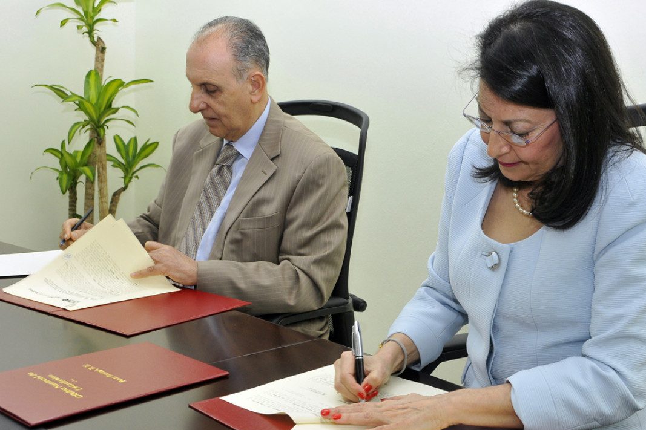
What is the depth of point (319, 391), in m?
0.98
